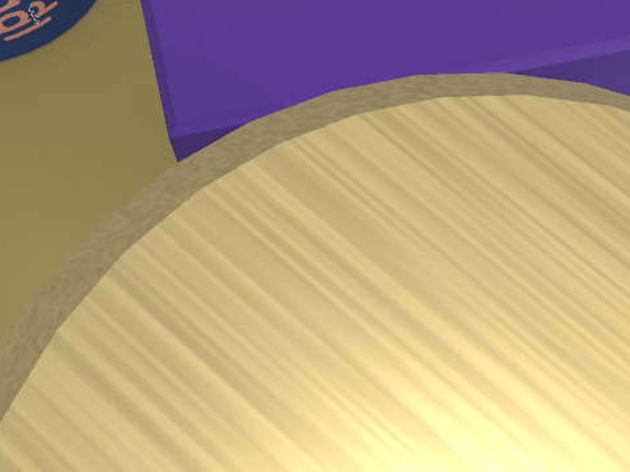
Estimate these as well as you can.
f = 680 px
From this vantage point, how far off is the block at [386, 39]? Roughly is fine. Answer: 10 cm
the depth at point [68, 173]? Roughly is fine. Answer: 16 cm
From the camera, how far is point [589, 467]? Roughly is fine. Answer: 4 cm
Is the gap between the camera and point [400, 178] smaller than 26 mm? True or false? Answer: False
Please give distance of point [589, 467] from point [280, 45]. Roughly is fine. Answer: 7 cm
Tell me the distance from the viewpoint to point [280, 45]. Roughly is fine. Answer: 10 cm
